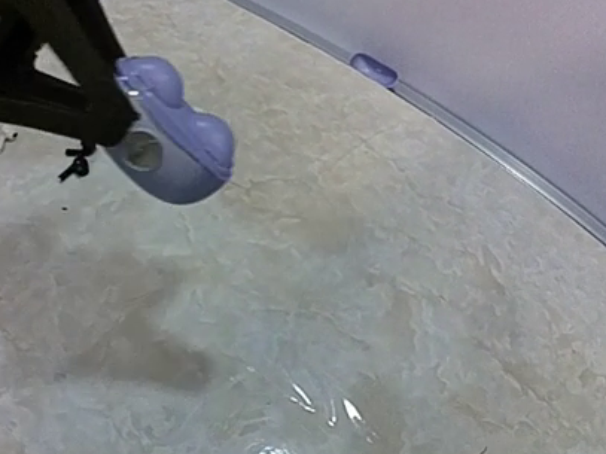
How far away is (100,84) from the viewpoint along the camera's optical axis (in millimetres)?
160

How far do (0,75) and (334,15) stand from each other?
48.8 centimetres

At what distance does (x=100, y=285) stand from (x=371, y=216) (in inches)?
9.16

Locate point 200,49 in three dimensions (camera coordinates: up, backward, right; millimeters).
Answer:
(205, -554, -115)

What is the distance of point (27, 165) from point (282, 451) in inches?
13.60

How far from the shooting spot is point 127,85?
16.9 centimetres

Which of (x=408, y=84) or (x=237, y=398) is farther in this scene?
(x=408, y=84)

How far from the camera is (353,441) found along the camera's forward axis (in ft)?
1.070

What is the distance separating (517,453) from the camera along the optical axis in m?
0.329

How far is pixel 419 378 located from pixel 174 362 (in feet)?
0.584

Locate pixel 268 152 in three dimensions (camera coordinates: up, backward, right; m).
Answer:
(0.069, -0.469, -0.031)

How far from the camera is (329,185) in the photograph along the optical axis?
453mm

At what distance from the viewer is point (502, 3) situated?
0.427 m

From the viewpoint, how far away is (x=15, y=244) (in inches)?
15.05

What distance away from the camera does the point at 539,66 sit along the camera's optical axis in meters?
0.440

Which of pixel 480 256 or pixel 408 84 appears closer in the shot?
pixel 480 256

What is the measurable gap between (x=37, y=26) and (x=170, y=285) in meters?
0.263

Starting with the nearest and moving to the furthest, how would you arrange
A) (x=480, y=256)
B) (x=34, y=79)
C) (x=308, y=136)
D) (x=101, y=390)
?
(x=34, y=79)
(x=101, y=390)
(x=480, y=256)
(x=308, y=136)

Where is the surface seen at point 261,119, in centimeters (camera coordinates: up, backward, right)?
(10.6, -49.3, -4.0)

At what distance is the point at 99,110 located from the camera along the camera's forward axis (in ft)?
0.538

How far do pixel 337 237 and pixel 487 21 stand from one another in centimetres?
26.1

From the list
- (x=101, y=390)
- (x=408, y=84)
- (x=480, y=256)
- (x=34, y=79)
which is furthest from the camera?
(x=408, y=84)

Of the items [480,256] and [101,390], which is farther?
[480,256]
